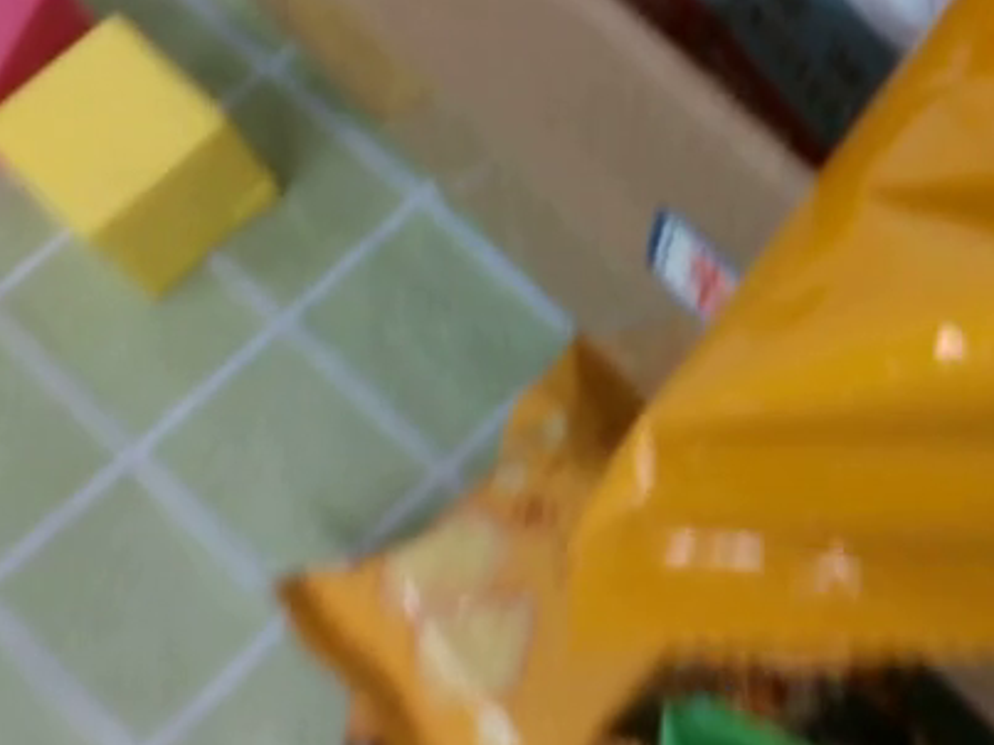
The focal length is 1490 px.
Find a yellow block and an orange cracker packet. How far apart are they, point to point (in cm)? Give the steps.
Yellow block: pixel (129, 156), depth ≈ 30.4 cm
Orange cracker packet: pixel (464, 669), depth ≈ 27.8 cm
Gap in the image plane ≈ 12.1 cm
Depth gap = 30.4 - 27.8 = 2.6 cm
Distance = √(gap in the image plane² + depth gap²) = √(12.1² + 2.6²) = 12.4 cm
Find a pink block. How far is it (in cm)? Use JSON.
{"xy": [11, 16], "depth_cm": 31.6}
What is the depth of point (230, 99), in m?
0.337
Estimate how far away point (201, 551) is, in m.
0.303
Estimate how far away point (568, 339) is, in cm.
32.0
